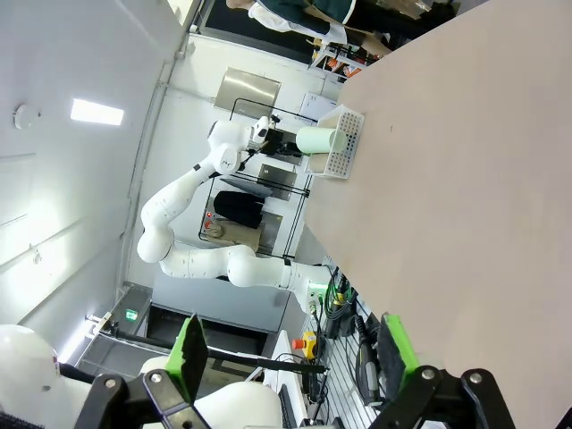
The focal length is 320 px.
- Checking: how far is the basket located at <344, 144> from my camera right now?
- Its depth is about 0.849 metres.
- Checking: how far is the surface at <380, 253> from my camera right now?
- Its depth is about 0.606 metres.
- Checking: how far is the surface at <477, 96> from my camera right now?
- Its depth is about 0.401 metres.
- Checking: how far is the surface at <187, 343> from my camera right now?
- Its depth is about 0.119 metres.
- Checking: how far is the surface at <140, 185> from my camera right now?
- Its depth is about 4.152 metres.
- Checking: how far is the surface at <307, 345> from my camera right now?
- Its depth is about 1.086 metres.
